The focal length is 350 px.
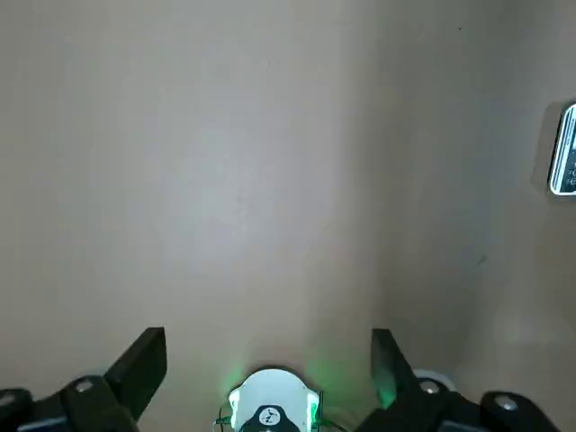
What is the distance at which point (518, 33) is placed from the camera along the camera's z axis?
0.535 meters

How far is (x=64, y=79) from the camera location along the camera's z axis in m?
0.570

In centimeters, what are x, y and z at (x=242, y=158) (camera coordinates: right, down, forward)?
(-8.1, -10.7, 60.1)

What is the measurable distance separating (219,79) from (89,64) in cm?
21.2

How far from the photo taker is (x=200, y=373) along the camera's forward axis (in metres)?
0.730

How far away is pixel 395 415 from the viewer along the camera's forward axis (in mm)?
79

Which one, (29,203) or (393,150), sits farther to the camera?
(29,203)

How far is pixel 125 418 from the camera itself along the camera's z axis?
0.253 ft

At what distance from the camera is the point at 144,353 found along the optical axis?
120 millimetres

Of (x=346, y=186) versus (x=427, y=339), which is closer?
(x=346, y=186)

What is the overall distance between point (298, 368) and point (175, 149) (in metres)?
0.494

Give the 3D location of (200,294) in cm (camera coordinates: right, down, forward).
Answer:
(-17.3, 14.3, 67.7)

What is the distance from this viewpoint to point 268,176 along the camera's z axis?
608 mm

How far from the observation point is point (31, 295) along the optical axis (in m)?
0.687

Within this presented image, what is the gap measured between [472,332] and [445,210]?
264mm

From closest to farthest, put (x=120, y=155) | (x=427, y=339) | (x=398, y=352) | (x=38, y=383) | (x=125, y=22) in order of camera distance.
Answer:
(x=398, y=352) < (x=125, y=22) < (x=120, y=155) < (x=427, y=339) < (x=38, y=383)

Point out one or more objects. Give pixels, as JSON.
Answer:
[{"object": "scale", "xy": [565, 161]}]

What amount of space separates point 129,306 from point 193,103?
0.412m
